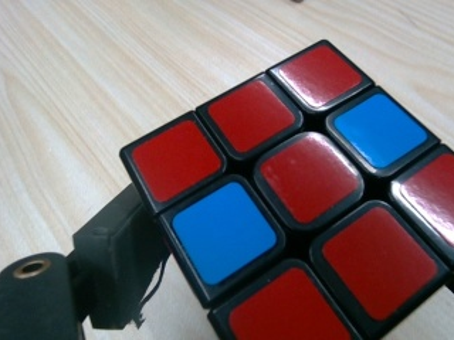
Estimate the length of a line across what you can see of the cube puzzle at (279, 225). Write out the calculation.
Actual size ≈ 5.9 cm
Edge pixels: (188, 278), (437, 137)
Apparent size = √((437 - 188)² + (278 - 137)²) = 286 px
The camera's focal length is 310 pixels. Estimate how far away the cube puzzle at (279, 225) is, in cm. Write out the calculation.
Distance = focal length × actual size / apparent size = 310 × 5.9 / 286 = 6.4 cm
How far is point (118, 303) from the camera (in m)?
0.07
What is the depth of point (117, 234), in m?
0.06
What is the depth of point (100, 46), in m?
0.21
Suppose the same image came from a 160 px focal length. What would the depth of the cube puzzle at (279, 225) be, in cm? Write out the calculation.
Distance = focal length × actual size / apparent size = 160 × 5.9 / 286 = 3.3 cm
